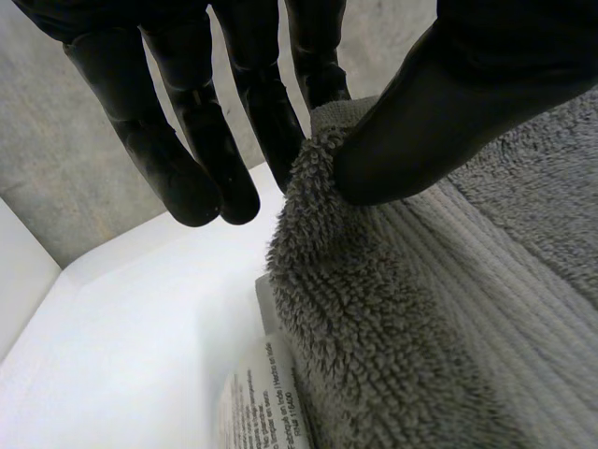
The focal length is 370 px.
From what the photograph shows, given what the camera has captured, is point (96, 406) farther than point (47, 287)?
No

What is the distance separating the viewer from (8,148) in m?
0.515

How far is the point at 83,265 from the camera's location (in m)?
0.610

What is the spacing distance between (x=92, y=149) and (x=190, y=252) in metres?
0.227

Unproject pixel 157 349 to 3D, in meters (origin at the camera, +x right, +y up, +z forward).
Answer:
(-0.146, -0.125, 0.374)

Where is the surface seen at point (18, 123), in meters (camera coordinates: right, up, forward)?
(-0.398, 0.148, 0.513)

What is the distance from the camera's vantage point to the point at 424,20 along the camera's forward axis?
734 mm

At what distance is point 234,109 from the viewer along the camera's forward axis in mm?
633

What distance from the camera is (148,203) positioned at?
60.8 cm

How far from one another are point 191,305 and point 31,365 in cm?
23.1

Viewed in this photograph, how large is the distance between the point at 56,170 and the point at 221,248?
0.951 ft

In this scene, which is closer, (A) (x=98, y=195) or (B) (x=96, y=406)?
(B) (x=96, y=406)

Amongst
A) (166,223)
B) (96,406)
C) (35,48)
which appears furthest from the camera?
(166,223)

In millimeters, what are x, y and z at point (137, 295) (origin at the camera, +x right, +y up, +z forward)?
(-213, -89, 480)

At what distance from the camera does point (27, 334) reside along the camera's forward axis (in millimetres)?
525

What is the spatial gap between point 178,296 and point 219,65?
38.5 cm

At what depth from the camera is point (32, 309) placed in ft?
1.881

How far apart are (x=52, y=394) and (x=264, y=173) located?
1.379 feet

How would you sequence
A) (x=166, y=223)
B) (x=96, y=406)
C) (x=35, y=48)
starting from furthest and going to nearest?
(x=166, y=223), (x=35, y=48), (x=96, y=406)

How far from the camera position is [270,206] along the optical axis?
0.536 metres

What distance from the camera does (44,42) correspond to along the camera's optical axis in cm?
50.3

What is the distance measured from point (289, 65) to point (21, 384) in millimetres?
604

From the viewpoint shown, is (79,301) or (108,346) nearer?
(108,346)
